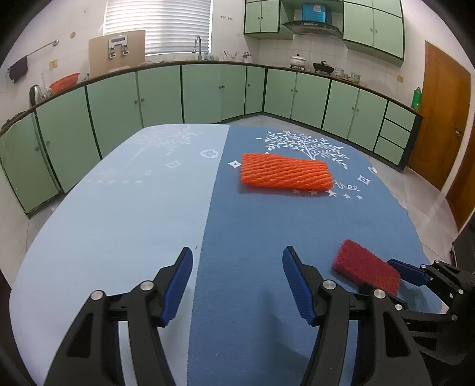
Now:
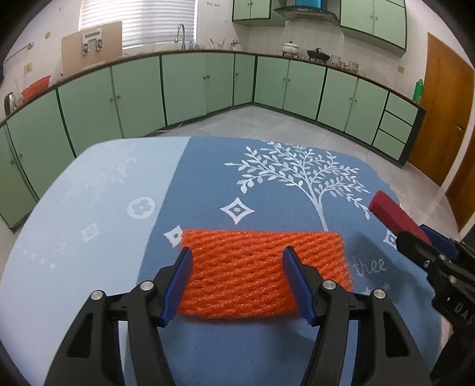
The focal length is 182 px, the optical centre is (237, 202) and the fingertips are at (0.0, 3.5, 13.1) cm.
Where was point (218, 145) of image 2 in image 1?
[250, 130]
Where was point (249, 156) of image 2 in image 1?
[270, 135]
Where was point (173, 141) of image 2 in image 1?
[218, 126]
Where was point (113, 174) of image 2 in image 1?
[180, 140]
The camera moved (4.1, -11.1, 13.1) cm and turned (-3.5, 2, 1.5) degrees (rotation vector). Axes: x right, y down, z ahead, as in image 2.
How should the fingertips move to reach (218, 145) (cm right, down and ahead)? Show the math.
Same point in image 1: (250, 130)
Lens distortion: too large to triangulate
Depth ≈ 27.7 cm
Right of the camera ≈ -3.0 cm
Down from the camera ≈ -9.0 cm
From the fingertips = (right, down, depth) - fingertips = (-3.0, -9.0, 27.7) - (0.0, 3.5, 13.1) = (-3.0, -12.5, 14.6) cm
Between the fingers? no
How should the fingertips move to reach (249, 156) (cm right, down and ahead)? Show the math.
Same point in image 1: (270, 135)
Lens distortion: too large to triangulate
Depth ≈ 25.7 cm
Right of the camera = (x - centre x) × depth / focal length = (249 - 237) × 25.7 / 182 = 1.7 cm
Down from the camera = (y - centre y) × depth / focal length = (156 - 202) × 25.7 / 182 = -6.5 cm
From the fingertips = (right, down, depth) - fingertips = (1.7, -6.5, 25.7) - (0.0, 3.5, 13.1) = (1.7, -10.0, 12.6) cm
Between the fingers? no
